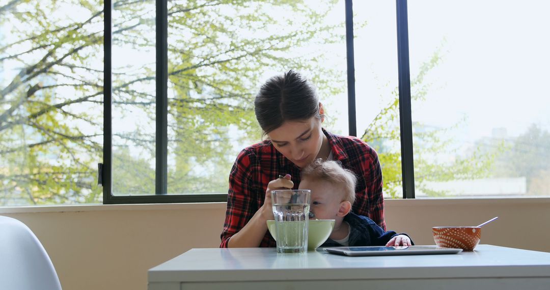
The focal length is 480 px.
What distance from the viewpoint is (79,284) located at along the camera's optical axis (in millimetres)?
2424

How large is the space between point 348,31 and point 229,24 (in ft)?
2.23

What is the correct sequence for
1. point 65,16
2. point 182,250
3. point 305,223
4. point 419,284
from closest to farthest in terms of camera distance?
point 419,284 < point 305,223 < point 182,250 < point 65,16

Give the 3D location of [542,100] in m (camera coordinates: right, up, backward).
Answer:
(1.44, 0.24, -2.60)

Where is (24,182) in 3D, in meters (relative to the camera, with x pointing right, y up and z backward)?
(-1.45, -0.22, -2.78)

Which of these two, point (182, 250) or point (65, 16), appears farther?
point (65, 16)

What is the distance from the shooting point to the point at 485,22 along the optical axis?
2652 millimetres

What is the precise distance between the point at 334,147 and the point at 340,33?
3.73ft

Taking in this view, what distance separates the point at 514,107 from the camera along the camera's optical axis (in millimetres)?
2607

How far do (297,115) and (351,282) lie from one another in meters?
0.87

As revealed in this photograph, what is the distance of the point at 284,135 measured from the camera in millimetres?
1563

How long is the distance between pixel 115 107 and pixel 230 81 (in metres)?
0.66

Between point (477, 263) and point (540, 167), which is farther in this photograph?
point (540, 167)

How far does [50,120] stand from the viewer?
2.82 m

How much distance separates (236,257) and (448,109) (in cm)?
197

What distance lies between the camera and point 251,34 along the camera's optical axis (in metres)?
2.76

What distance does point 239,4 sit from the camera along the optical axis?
9.14 feet

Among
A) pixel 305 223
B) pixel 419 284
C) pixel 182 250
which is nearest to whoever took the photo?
pixel 419 284

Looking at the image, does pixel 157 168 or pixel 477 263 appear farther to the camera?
pixel 157 168

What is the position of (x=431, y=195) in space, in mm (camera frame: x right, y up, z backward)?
(843, -270, -2598)

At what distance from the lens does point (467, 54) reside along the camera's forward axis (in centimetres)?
265

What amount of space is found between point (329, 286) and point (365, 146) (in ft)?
3.74

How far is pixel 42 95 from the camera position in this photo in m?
2.83
